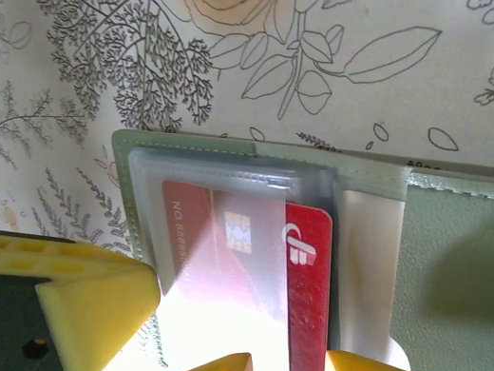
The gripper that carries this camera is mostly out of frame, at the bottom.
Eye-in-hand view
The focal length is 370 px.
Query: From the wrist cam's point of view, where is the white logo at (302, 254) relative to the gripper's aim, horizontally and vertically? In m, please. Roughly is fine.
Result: Right: 0.00 m, up: 0.03 m.
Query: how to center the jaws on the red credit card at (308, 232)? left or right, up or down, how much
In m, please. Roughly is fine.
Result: Right: 0.00 m, up: 0.03 m.
